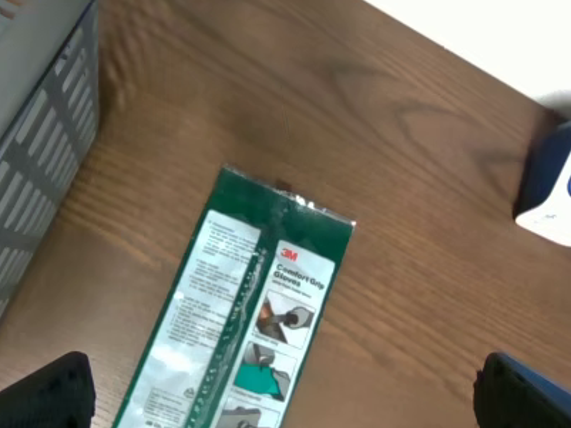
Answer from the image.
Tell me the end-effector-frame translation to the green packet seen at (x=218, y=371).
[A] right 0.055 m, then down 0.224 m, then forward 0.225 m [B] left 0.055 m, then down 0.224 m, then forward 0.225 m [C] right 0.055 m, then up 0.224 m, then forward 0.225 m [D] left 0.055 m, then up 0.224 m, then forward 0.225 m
B
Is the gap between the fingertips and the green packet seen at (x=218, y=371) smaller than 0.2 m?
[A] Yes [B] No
B
